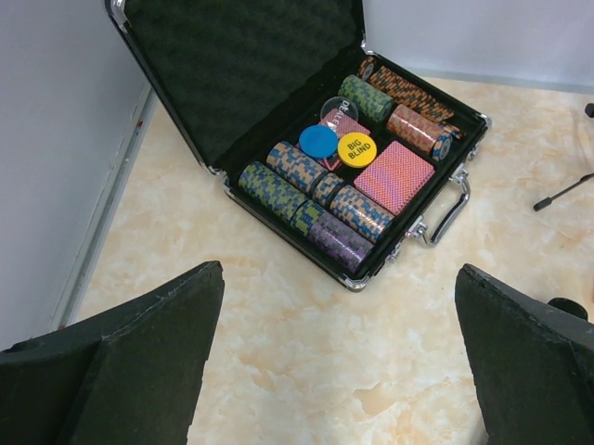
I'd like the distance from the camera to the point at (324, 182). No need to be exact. 46 centimeters.
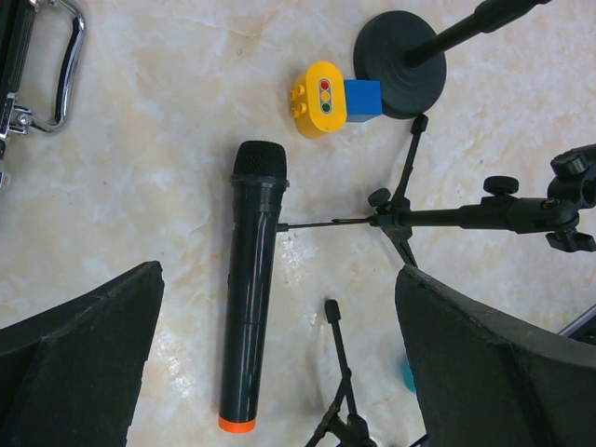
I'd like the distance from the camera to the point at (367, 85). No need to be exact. 38 centimeters.
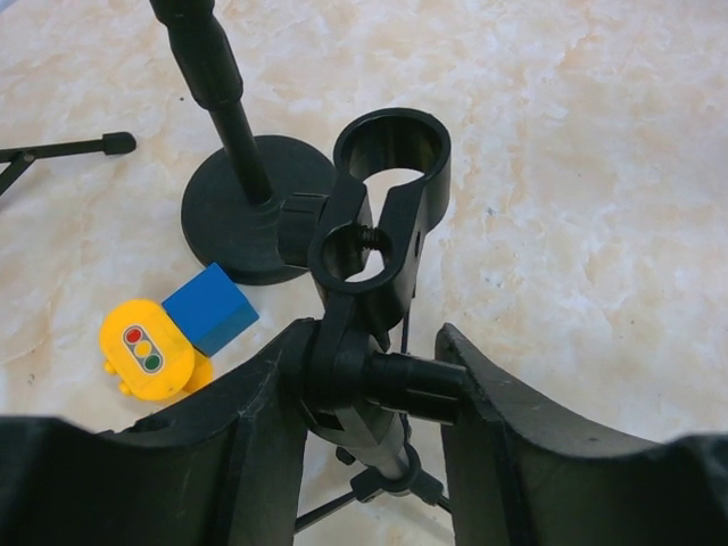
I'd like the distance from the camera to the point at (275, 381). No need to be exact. 10 centimeters.
